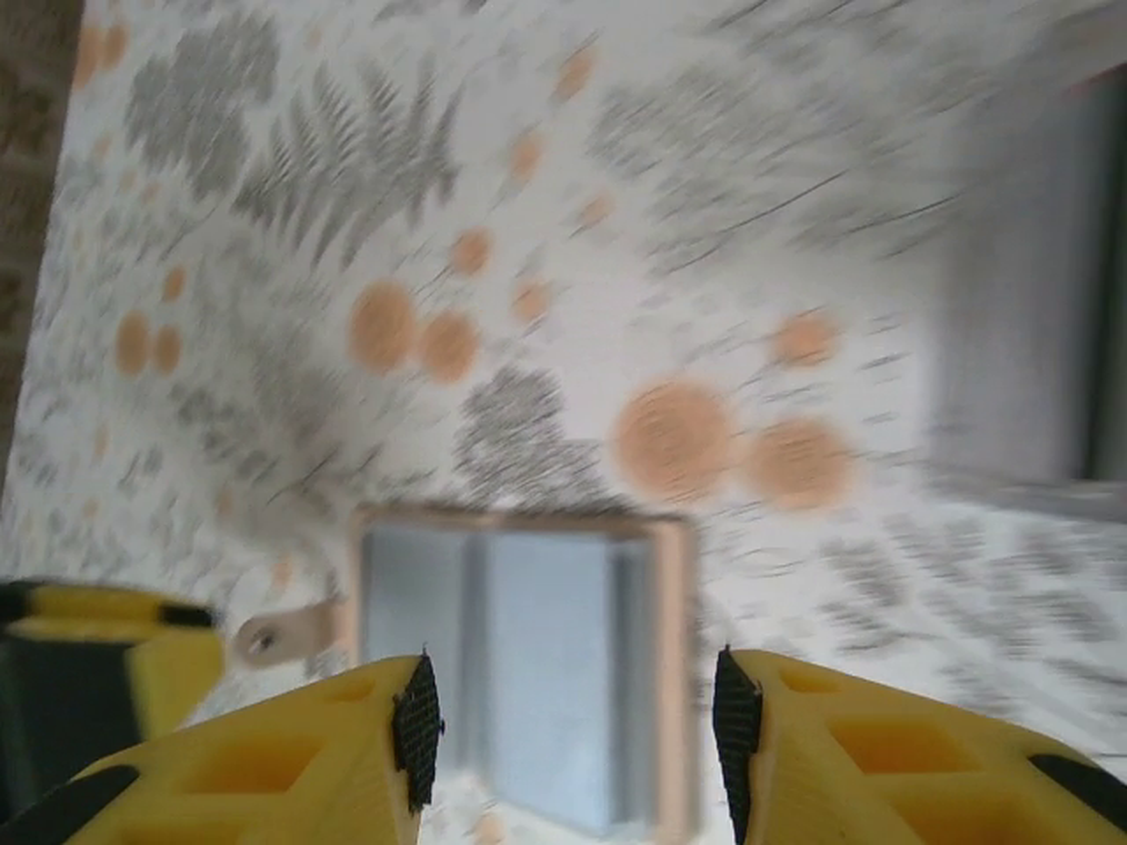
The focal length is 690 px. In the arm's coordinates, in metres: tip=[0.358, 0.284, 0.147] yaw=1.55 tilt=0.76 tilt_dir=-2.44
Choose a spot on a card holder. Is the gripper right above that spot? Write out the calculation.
Card holder: at (511, 669)
Where the gripper would land: (808, 575)
Gap right in the image ≈ -0.109 m
Gap up in the image ≈ -0.039 m
Image right, in the arm's axes = (cos(yaw), sin(yaw)) = (cos(1.55), sin(1.55)) = (0.021, 1.000)
Image up, in the arm's axes = (-sin(yaw), cos(yaw)) = (-1.000, 0.021)
Move = gap right * image right + gap up * image up = -0.109 * (0.021, 1.000) + (-0.039) * (-1.000, 0.021) = (0.037, -0.110) m
Goal = tip + move = (0.358, 0.284) + (0.037, -0.110) = (0.395, 0.174) m
Length of the move = sqrt(0.037^2 + (-0.110)^2) = 0.116 m
Lined up (within 0.02 m)? 0.116 >= 0.02, so no
